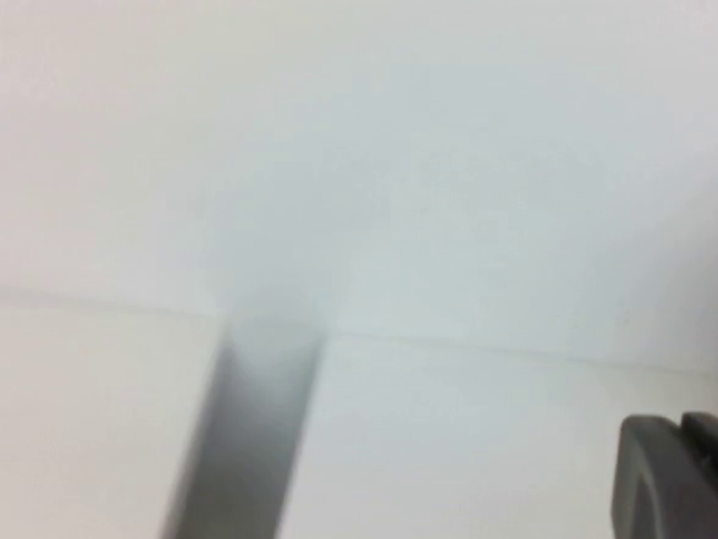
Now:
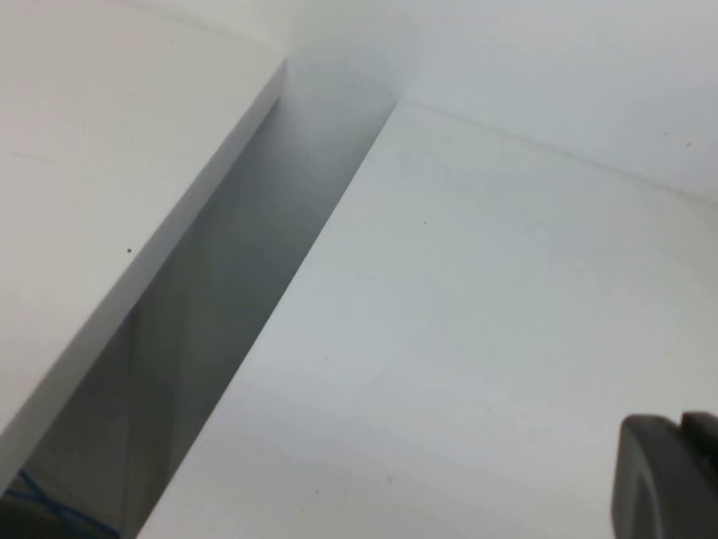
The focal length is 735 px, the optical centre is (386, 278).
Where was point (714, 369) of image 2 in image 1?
out of view
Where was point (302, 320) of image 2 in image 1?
out of view
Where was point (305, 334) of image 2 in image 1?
out of view
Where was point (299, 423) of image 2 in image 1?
out of view
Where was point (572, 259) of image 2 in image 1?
[473, 496]
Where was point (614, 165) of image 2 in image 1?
[500, 374]
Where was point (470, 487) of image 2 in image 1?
out of view
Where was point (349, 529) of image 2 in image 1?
out of view
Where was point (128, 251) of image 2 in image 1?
out of view
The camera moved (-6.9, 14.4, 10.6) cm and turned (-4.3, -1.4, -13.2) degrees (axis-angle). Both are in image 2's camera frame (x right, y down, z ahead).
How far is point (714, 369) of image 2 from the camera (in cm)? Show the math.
Same point in image 1: out of view, so can't triangulate
Depth by eye: about 40.5 cm
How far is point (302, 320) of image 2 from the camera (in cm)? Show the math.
Same point in image 1: out of view, so can't triangulate
Depth by eye: about 34.9 cm
